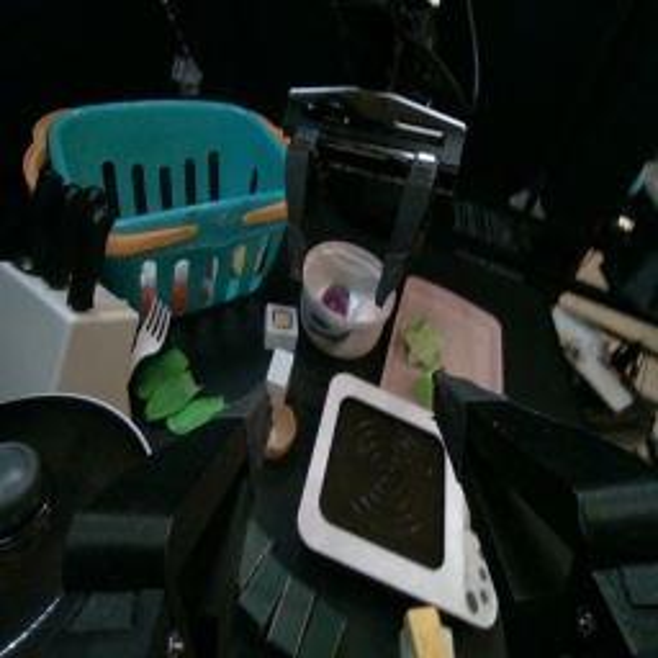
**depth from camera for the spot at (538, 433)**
About 0.089m from the camera.

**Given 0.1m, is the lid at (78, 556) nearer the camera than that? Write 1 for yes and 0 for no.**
1

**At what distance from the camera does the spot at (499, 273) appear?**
About 0.743m from the camera.

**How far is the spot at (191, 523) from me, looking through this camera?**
I'd say 0.079m.

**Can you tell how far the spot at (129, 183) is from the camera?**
Depth: 0.484m.

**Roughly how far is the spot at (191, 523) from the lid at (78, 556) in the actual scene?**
About 0.019m apart.

